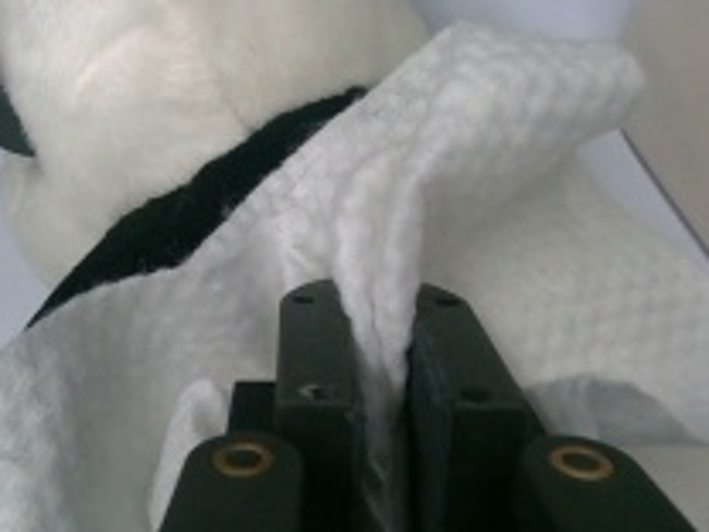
Estimate the camera's range to the wipe at <455, 202>. Use cm. Roughly is fine. Leave out the unit.
12
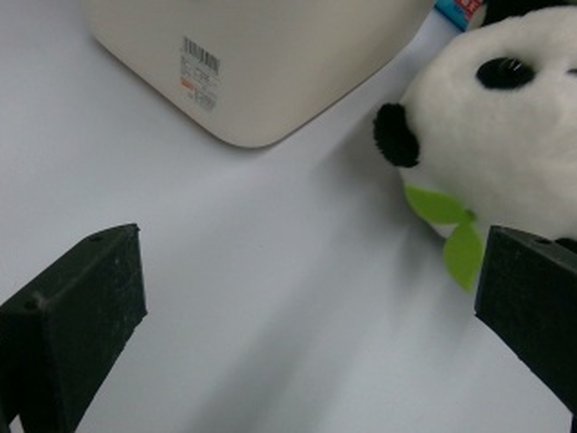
Estimate the camera's range to point <164, 35>. Use cm. Roughly is fine. Leave out the unit.
20
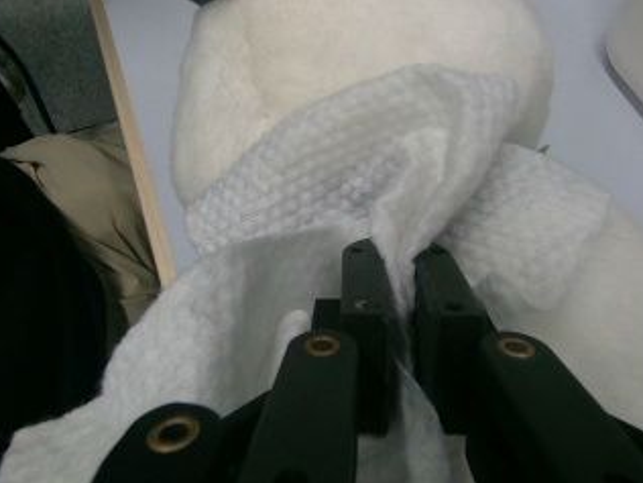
Estimate the camera's range to the white waffle cloth at <324, 202>. Use cm. Roughly is fine. Leave out the unit.
12
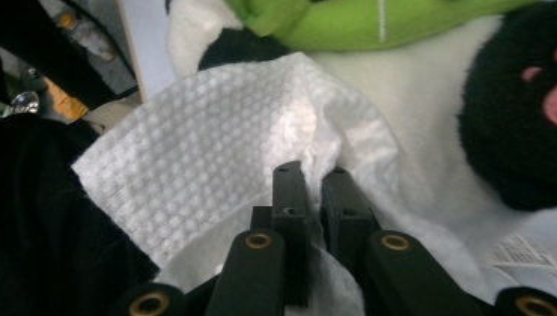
Estimate the camera's range to point <231, 262>. Use cm. Roughly is fine. Leave out the unit.
6
